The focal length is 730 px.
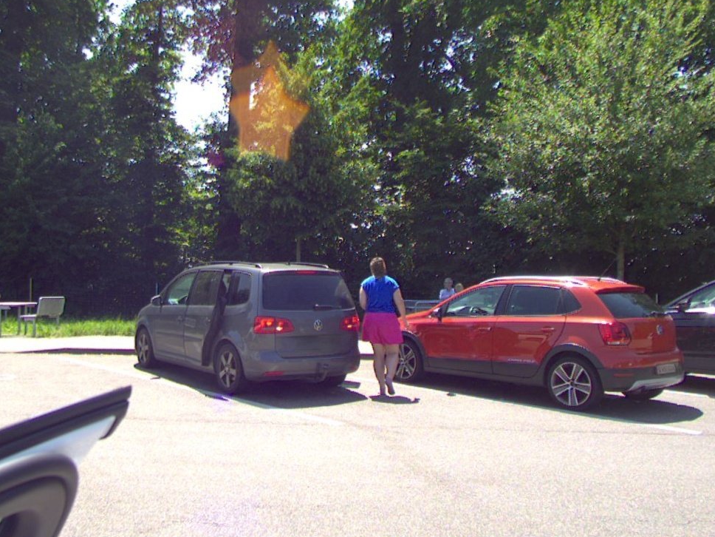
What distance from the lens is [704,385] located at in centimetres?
1102

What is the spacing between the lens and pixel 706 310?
1073 centimetres

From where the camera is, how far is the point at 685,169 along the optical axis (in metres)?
17.0

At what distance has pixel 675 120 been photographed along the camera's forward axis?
57.2 feet

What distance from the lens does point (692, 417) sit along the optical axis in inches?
332

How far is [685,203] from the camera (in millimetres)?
18783

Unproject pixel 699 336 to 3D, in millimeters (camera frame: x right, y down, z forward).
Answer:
(4646, 877, 10806)

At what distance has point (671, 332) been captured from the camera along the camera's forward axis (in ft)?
29.9

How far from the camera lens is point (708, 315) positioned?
419 inches

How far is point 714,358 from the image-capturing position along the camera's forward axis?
10.6 metres

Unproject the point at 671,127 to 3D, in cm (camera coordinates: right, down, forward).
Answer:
(687, -289, 1723)

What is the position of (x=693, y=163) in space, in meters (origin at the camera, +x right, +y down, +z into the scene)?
(7.11, -2.09, 16.83)
